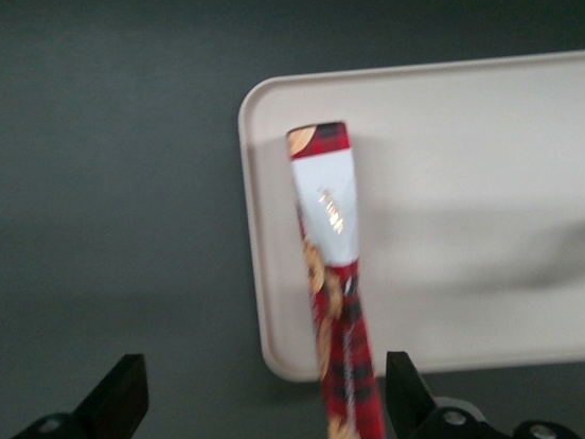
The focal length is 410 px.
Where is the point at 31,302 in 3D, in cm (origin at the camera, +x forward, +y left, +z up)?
(37.4, 23.9, -7.6)

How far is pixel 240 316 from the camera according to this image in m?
0.374

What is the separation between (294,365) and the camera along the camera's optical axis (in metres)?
0.378

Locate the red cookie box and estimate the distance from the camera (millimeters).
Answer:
(335, 285), 276 millimeters

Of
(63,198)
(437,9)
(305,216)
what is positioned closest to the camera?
(305,216)

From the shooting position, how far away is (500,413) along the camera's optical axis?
15.23 inches

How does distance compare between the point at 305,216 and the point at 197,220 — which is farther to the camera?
the point at 197,220

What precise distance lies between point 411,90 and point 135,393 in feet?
0.986

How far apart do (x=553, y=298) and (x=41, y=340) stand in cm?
47.1

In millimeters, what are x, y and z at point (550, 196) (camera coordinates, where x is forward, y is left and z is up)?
(353, -223, 20)

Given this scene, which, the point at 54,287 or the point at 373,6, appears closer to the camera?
the point at 373,6

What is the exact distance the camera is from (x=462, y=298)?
1.205ft

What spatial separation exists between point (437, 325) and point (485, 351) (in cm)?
5.4

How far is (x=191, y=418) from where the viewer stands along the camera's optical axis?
39.2 cm

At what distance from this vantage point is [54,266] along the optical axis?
368 millimetres

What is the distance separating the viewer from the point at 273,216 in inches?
14.00

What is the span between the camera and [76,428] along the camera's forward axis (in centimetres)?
10.2

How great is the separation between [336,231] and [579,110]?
0.799 ft
